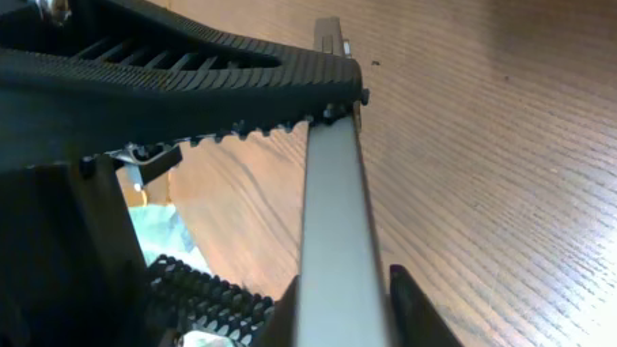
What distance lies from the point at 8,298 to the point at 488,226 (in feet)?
0.633

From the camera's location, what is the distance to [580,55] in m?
0.166

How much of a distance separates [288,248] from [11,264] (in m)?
0.320

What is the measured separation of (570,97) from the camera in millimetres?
172

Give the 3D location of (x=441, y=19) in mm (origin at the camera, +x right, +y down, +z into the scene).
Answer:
(70, -81, 225)

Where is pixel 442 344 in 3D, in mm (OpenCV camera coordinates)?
(21, 26, 68)

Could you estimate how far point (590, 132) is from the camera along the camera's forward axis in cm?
16.8

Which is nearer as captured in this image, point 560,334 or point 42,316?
point 42,316

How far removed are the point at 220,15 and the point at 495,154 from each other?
380mm

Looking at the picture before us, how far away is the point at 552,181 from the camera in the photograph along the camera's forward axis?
184 mm

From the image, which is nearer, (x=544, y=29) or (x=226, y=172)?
(x=544, y=29)

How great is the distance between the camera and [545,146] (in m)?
0.185

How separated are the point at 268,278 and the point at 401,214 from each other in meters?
0.228

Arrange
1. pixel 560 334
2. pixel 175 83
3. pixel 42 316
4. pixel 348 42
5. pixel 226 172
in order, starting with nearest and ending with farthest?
pixel 175 83, pixel 42 316, pixel 560 334, pixel 348 42, pixel 226 172

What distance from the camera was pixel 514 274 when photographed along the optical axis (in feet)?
0.682

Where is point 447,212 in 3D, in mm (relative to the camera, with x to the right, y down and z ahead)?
(76, 21, 239)

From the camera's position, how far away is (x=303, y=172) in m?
0.373

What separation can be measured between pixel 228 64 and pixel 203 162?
0.539 m

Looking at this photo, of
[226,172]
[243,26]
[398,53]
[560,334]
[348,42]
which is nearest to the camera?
[560,334]

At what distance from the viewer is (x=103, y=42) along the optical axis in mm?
86

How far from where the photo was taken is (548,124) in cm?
18.2

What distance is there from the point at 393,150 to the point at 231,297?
0.159 m

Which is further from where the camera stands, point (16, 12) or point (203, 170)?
point (203, 170)
